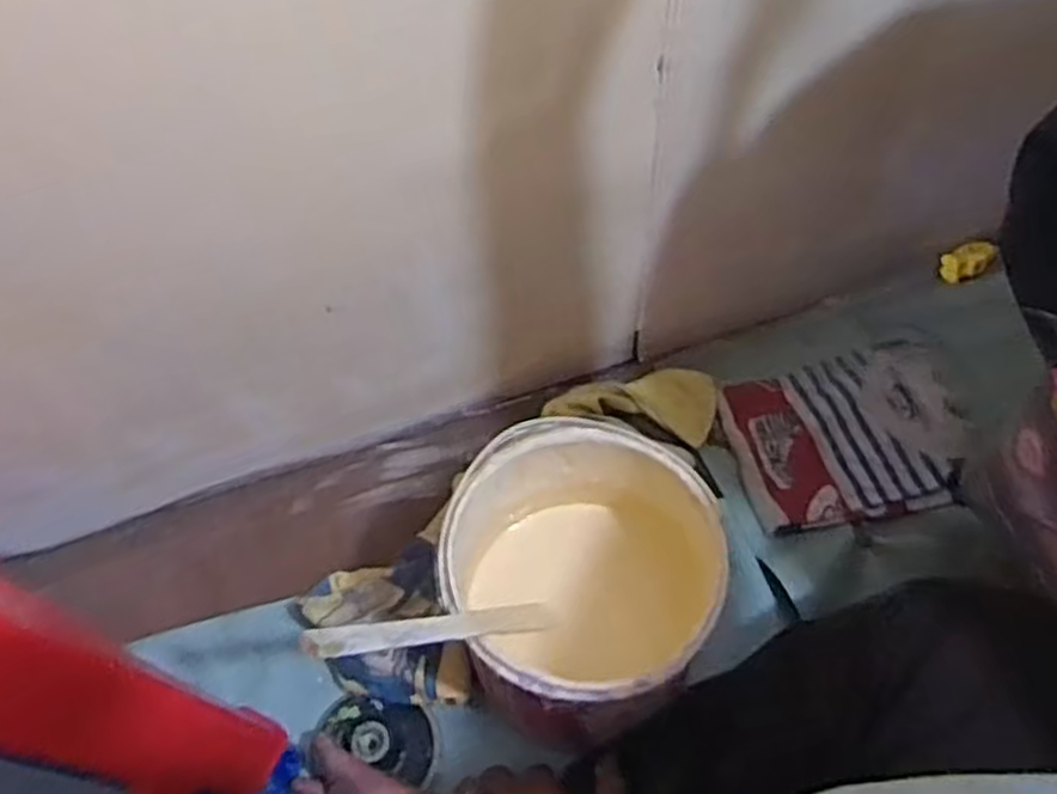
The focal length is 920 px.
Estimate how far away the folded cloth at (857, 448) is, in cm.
82.1
